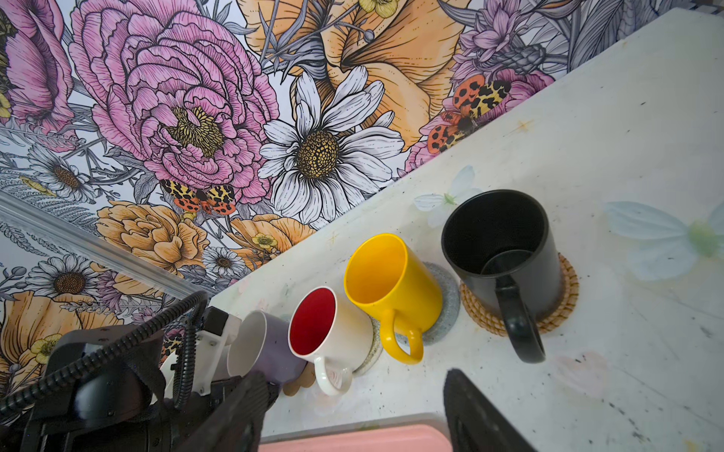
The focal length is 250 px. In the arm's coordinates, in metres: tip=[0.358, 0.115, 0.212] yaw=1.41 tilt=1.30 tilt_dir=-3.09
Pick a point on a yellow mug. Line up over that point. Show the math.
Yellow mug: at (380, 258)
Going straight down, the gripper lands at: (502, 445)
Offset right in the picture ≈ -0.056 m
Offset up in the picture ≈ 0.171 m
Picture right, in the arm's axes = (cos(yaw), sin(yaw)) = (cos(1.41), sin(1.41)) = (0.160, 0.987)
Picture up, in the arm's axes = (-sin(yaw), cos(yaw)) = (-0.987, 0.160)
Move = offset right × picture right + offset up × picture up = -0.056 × (0.160, 0.987) + 0.171 × (-0.987, 0.160) = (-0.178, -0.028) m
New position = tip + move = (0.358, 0.115) + (-0.178, -0.028) = (0.180, 0.087) m
Length of the move = √((-0.178)² + (-0.028)²) = 0.180 m
Lined up to begin with (within 0.02 m)? 0.180 ≥ 0.02, so no
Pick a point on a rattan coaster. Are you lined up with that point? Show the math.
Rattan coaster: at (476, 311)
Going straight down, the gripper lands at: (502, 445)
Offset right in the picture ≈ 0.016 m (measured parallel to the ground, though from here the point appears left of the landing spot)
Offset up in the picture ≈ 0.109 m
Picture right, in the arm's axes = (cos(yaw), sin(yaw)) = (cos(1.41), sin(1.41)) = (0.160, 0.987)
Picture up, in the arm's axes = (-sin(yaw), cos(yaw)) = (-0.987, 0.160)
Move = offset right × picture right + offset up × picture up = 0.016 × (0.160, 0.987) + 0.109 × (-0.987, 0.160) = (-0.105, 0.033) m
New position = tip + move = (0.358, 0.115) + (-0.105, 0.033) = (0.253, 0.148) m
Length of the move = √((-0.105)² + 0.033²) = 0.110 m
Lined up (within 0.02 m)? 0.110 ≥ 0.02, so no
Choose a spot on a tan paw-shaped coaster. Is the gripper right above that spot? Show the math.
Tan paw-shaped coaster: at (305, 380)
Going straight down, the gripper lands at: (502, 445)
Offset right in the picture ≈ -0.247 m
Offset up in the picture ≈ 0.094 m
Picture right, in the arm's axes = (cos(yaw), sin(yaw)) = (cos(1.41), sin(1.41)) = (0.160, 0.987)
Picture up, in the arm's axes = (-sin(yaw), cos(yaw)) = (-0.987, 0.160)
Move = offset right × picture right + offset up × picture up = -0.247 × (0.160, 0.987) + 0.094 × (-0.987, 0.160) = (-0.132, -0.229) m
New position = tip + move = (0.358, 0.115) + (-0.132, -0.229) = (0.226, -0.114) m
Length of the move = √((-0.132)² + (-0.229)²) = 0.264 m
Lined up (within 0.02 m)? 0.264 ≥ 0.02, so no
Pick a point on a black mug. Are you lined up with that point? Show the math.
Black mug: at (499, 247)
Going straight down, the gripper lands at: (502, 445)
Offset right in the picture ≈ 0.064 m
Offset up in the picture ≈ 0.153 m
Picture right, in the arm's axes = (cos(yaw), sin(yaw)) = (cos(1.41), sin(1.41)) = (0.160, 0.987)
Picture up, in the arm's axes = (-sin(yaw), cos(yaw)) = (-0.987, 0.160)
Move = offset right × picture right + offset up × picture up = 0.064 × (0.160, 0.987) + 0.153 × (-0.987, 0.160) = (-0.141, 0.088) m
New position = tip + move = (0.358, 0.115) + (-0.141, 0.088) = (0.217, 0.203) m
Length of the move = √((-0.141)² + 0.088²) = 0.166 m
Lined up (within 0.02 m)? 0.166 ≥ 0.02, so no
